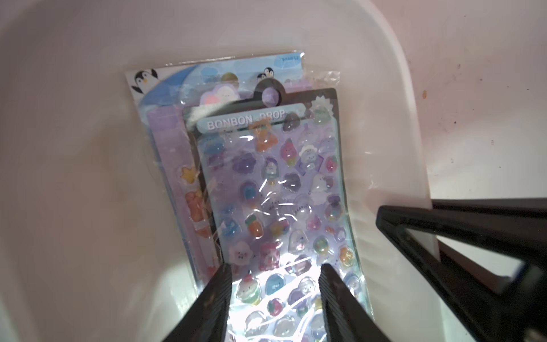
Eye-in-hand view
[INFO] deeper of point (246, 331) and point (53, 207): point (246, 331)
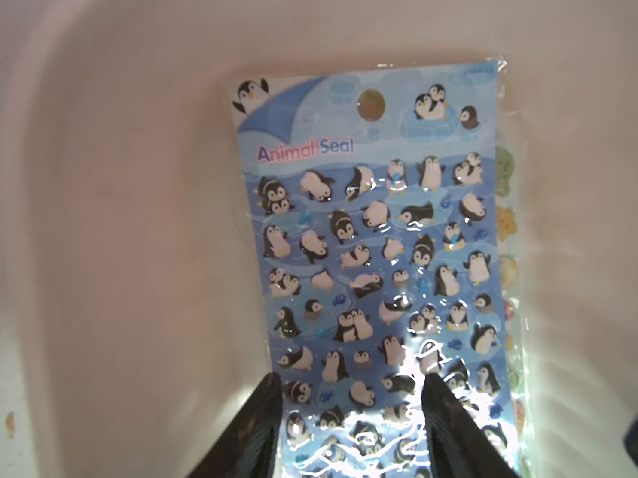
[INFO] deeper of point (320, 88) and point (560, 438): point (560, 438)
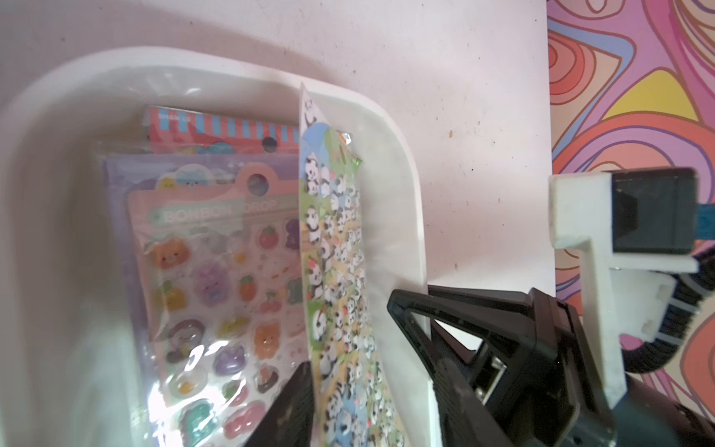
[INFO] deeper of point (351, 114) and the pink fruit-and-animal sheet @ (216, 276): point (351, 114)
